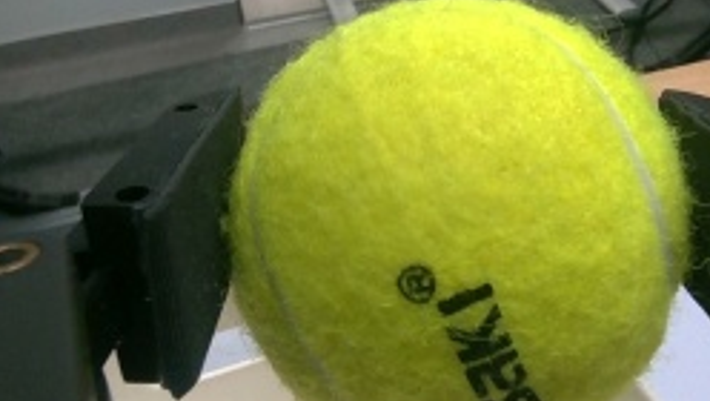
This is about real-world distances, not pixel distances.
As the crow flies, the spot at (379,310) to the spot at (90,78) is 169 cm.
From the viewpoint of this photo, the spot at (379,310) is 8 cm away.
The spot at (90,78) is farther from the camera than the spot at (196,227) by 151 cm.
From the lens, the spot at (416,290) is about 8 cm away.
